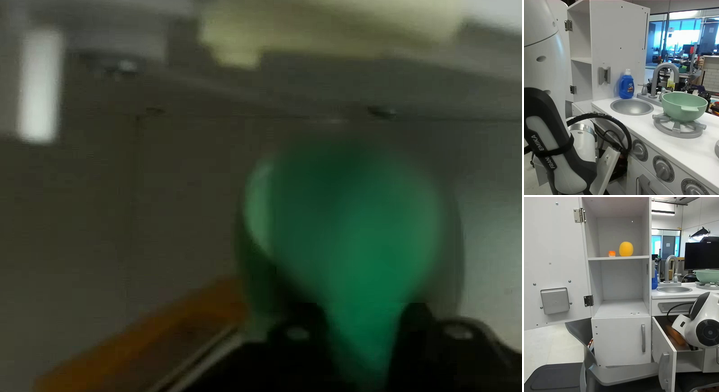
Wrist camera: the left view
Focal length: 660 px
Operator: What is the depth value of point (127, 294)? I need it in inches. Format: JSON
Robot: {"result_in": 13.8}
Operator: Please report the distance between the lens and point (65, 278). I need it in inches. Format: JSON
Robot: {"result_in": 13.1}
Operator: the depth at point (237, 158)? I need it in inches. Format: JSON
Robot: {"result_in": 10.8}
Operator: Estimate depth: point (184, 141). I need it in inches. Format: JSON
Robot: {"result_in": 12.1}
Operator: From the camera's point of view, is point (516, 214) or point (165, 207) farther away? Format: JSON
Robot: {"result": "point (165, 207)"}
Operator: Along the viewing direction, how far away is point (196, 127)? I need it in inches. Format: JSON
Robot: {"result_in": 11.8}
